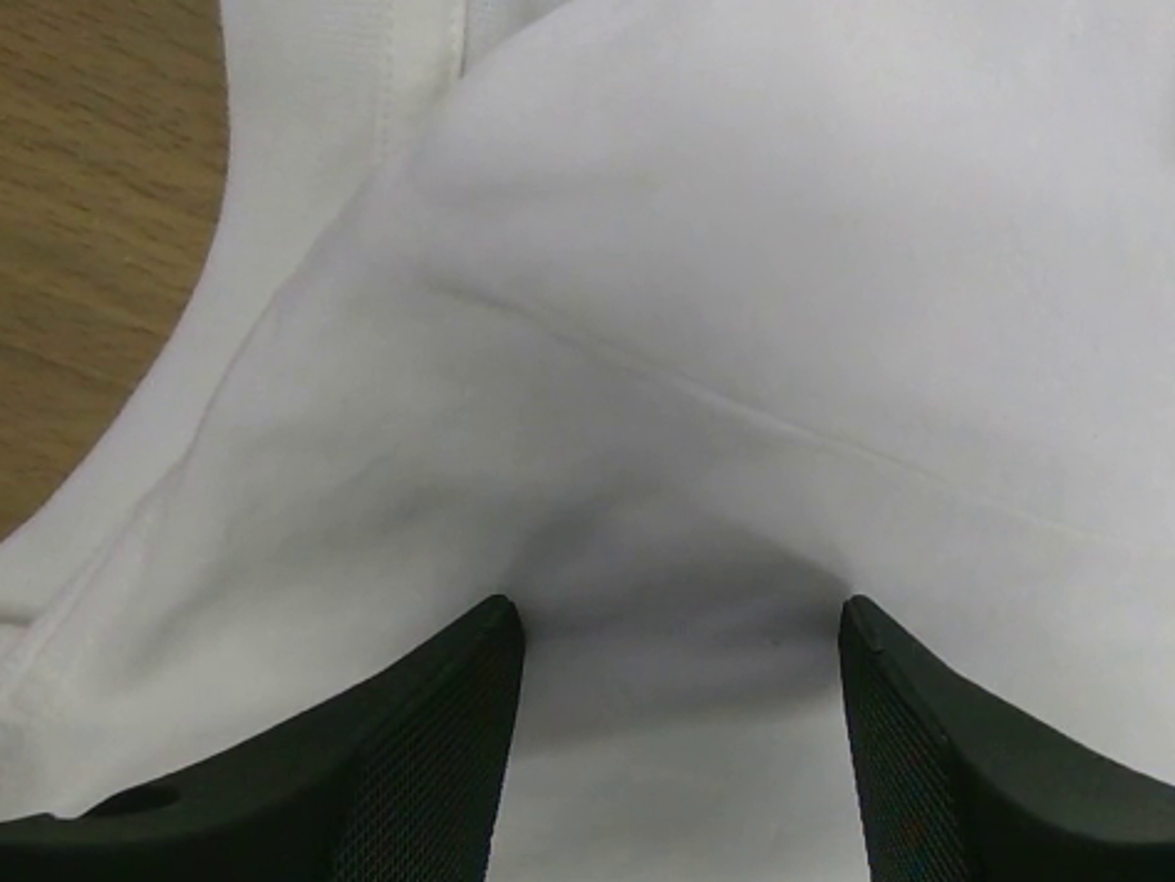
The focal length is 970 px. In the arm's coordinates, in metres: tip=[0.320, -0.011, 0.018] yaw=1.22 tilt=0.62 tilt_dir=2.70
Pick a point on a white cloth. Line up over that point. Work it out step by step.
White cloth: pixel (866, 251)
Where the gripper would land: (673, 615)
Error right in the image ≈ 0.028 m
Error up in the image ≈ 0.055 m
Image right, in the arm's axes = (cos(yaw), sin(yaw)) = (cos(1.22), sin(1.22)) = (0.344, 0.939)
Image up, in the arm's axes = (-sin(yaw), cos(yaw)) = (-0.939, 0.344)
Move = error right × image right + error up × image up = 0.028 × (0.344, 0.939) + 0.055 × (-0.939, 0.344) = (-0.042, 0.045) m
New position = tip + move = (0.320, -0.011) + (-0.042, 0.045) = (0.278, 0.034) m
Distance to move = √((-0.042)² + 0.045²) = 0.062 m
Lined up already (within 0.02 m)? 0.062 ≥ 0.02, so no
